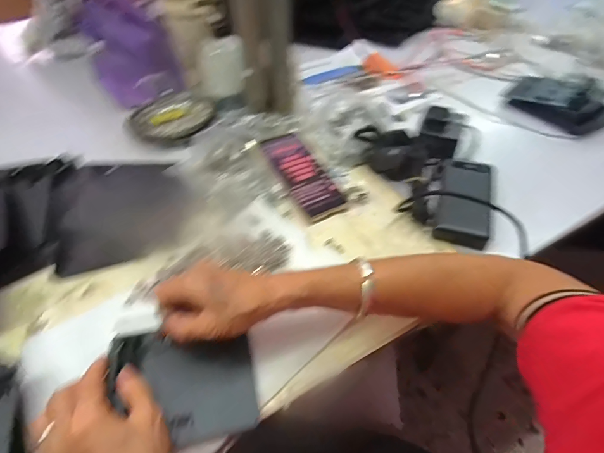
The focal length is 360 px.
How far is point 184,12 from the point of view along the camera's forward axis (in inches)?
22.63

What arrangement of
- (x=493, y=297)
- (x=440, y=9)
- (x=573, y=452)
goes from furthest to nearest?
(x=440, y=9) → (x=493, y=297) → (x=573, y=452)

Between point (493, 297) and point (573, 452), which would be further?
point (493, 297)

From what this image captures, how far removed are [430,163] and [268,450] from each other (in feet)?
1.793

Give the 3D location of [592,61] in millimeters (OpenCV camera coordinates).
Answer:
(641, -364, 791)

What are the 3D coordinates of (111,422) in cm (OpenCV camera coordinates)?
(-14.6, 15.1, 27.6)

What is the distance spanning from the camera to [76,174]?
512 mm

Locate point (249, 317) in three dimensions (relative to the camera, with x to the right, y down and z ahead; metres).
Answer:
(-0.046, 0.079, 0.310)

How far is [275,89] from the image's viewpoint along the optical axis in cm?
59.5

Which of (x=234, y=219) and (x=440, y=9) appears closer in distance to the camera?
(x=234, y=219)

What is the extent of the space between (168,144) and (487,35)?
2.815 feet

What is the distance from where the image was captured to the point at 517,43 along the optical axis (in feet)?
2.941

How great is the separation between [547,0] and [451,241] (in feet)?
3.554

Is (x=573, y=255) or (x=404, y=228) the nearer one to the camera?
(x=404, y=228)

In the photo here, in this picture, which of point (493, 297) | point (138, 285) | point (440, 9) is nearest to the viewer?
point (493, 297)

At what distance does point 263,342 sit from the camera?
0.365 m

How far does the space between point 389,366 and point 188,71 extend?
36.34 inches

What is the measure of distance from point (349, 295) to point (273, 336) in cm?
9.7

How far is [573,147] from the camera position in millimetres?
630

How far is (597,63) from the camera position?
779 mm

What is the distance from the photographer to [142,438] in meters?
0.276

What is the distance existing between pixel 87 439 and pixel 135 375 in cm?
6.8

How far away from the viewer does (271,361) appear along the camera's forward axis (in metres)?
0.359
